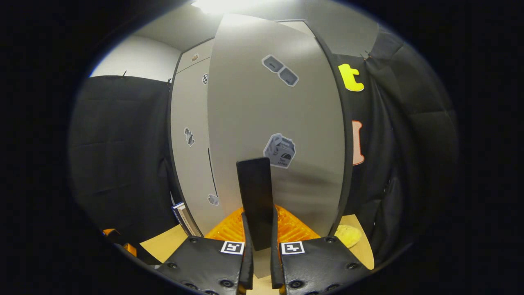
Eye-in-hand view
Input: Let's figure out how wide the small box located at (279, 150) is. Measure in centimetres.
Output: 3.6 centimetres
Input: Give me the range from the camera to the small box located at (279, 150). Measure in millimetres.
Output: 151 millimetres
